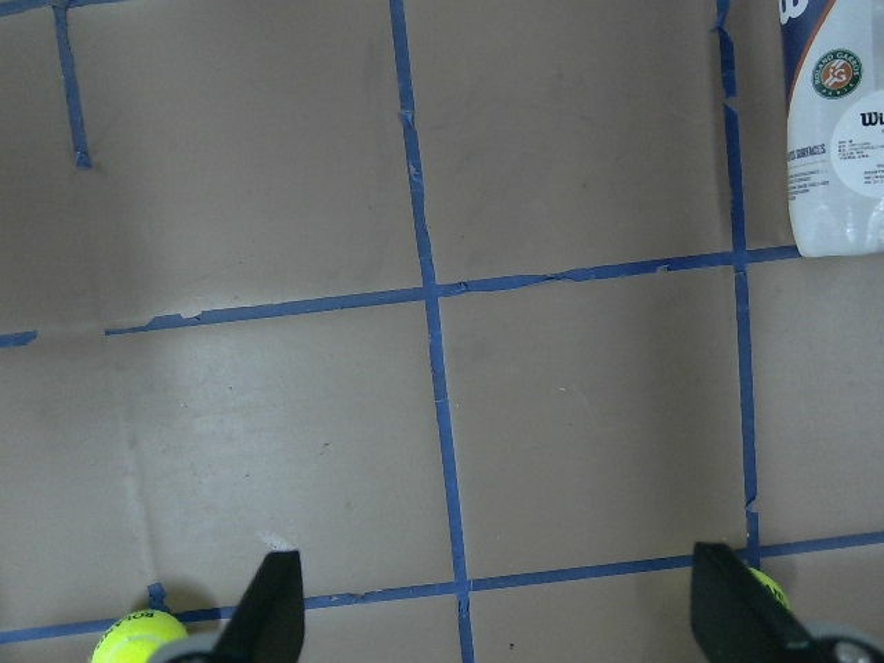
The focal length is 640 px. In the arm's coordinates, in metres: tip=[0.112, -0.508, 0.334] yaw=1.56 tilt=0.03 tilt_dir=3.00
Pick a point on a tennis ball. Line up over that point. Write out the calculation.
Tennis ball: at (142, 631)
Where the gripper would land: (460, 380)
Gap right in the image ≈ -0.238 m
Gap up in the image ≈ -0.177 m
Image right, in the arm's axes = (cos(yaw), sin(yaw)) = (cos(1.56), sin(1.56)) = (0.011, 1.000)
Image up, in the arm's axes = (-sin(yaw), cos(yaw)) = (-1.000, 0.011)
Move = gap right × image right + gap up × image up = -0.238 × (0.011, 1.000) + (-0.177) × (-1.000, 0.011) = (0.174, -0.240) m
Goal = tip + move = (0.112, -0.508) + (0.174, -0.240) = (0.286, -0.748) m
Distance to move = √(0.174² + (-0.240)²) = 0.296 m
Lined up before the move (within 0.02 m)? 0.296 ≥ 0.02, so no
